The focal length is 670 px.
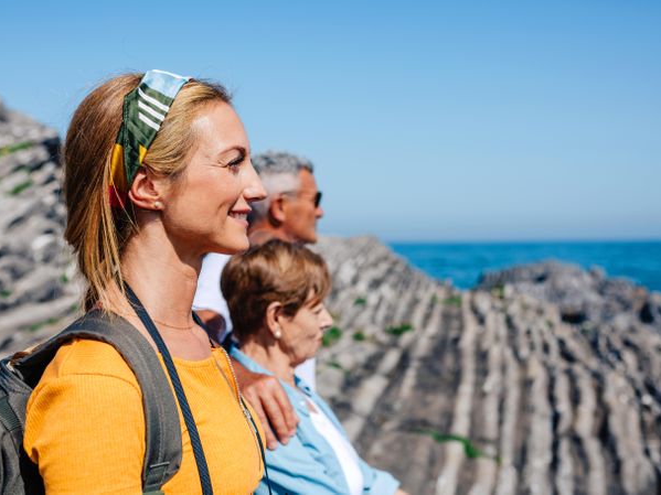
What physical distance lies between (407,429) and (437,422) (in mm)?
558

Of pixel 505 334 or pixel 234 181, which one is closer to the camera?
pixel 234 181

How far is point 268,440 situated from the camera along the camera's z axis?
2.38 m

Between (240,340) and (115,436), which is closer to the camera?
(115,436)

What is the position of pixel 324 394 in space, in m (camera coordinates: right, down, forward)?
(-0.07, 1.79, 8.16)

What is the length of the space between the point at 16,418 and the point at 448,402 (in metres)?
7.99

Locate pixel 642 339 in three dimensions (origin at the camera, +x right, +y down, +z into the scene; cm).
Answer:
(679, 199, 1442)

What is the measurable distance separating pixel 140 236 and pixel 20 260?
27.0ft

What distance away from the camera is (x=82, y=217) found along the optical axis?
1714 millimetres

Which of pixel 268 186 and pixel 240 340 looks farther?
pixel 268 186

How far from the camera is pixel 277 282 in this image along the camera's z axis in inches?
112

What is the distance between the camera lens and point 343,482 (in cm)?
254

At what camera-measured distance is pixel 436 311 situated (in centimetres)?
1511

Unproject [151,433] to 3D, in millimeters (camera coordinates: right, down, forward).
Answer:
(-378, 395, 1426)

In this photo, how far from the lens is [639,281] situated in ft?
195

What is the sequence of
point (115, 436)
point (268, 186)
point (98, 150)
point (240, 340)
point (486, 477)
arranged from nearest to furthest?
point (115, 436), point (98, 150), point (240, 340), point (268, 186), point (486, 477)

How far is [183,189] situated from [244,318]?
135cm

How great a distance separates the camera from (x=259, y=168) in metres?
4.38

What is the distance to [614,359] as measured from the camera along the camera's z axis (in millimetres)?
12851

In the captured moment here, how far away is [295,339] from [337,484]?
0.68 metres

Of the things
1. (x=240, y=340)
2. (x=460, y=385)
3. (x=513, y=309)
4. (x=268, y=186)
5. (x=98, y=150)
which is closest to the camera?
(x=98, y=150)

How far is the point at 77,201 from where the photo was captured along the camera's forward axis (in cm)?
172

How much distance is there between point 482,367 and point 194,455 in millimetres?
9557
